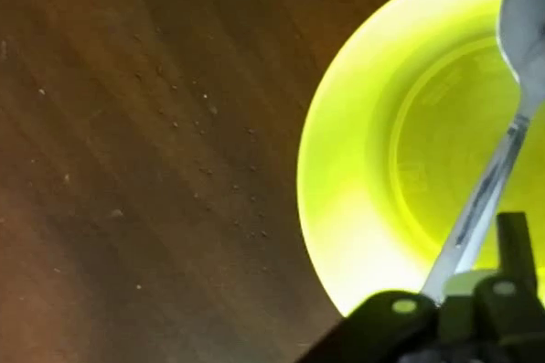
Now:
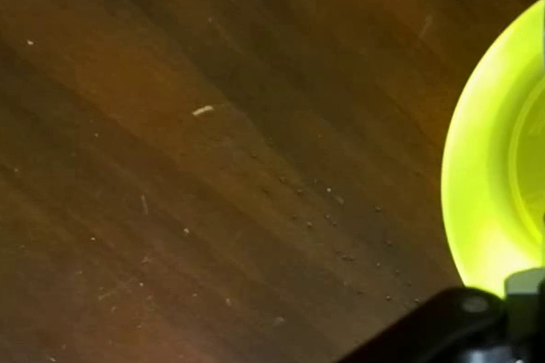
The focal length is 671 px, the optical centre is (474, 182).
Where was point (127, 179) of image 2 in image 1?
out of view
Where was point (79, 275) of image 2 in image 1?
out of view
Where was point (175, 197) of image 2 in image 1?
[38, 52]
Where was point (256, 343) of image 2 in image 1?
[85, 228]
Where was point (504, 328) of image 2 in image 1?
on the gripper
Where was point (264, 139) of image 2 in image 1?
[151, 23]
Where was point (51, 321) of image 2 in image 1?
out of view
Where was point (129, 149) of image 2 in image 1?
out of view
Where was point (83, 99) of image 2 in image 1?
out of view
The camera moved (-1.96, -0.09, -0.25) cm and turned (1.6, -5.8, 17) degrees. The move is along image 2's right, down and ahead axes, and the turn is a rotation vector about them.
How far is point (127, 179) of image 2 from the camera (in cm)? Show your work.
Same point in image 1: out of view, so can't triangulate
Depth ≈ 23.3 cm
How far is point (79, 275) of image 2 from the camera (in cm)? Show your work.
Same point in image 1: out of view, so can't triangulate
Depth ≈ 24.2 cm
